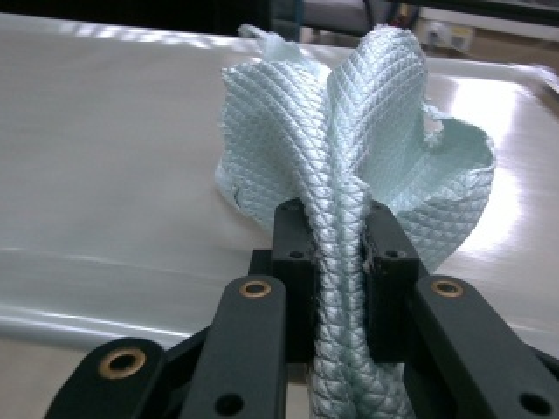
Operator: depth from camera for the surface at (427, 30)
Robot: Approximately 135.7 cm
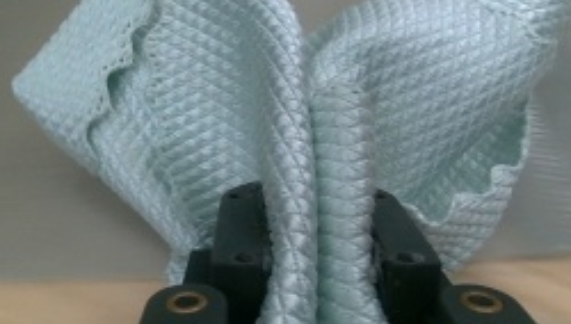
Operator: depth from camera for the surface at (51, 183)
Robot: Approximately 12.5 cm
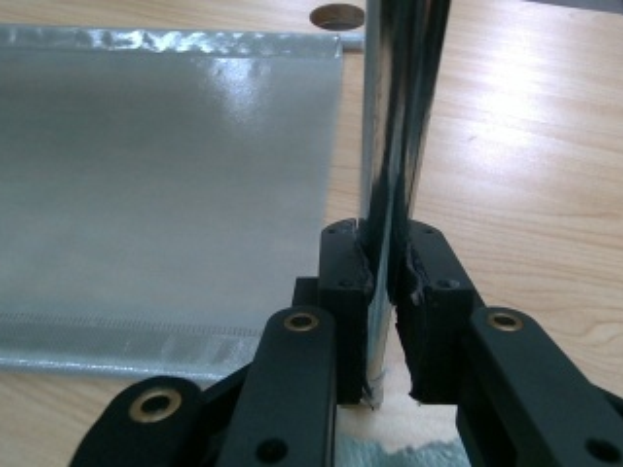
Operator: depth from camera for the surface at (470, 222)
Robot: Approximately 21.8 cm
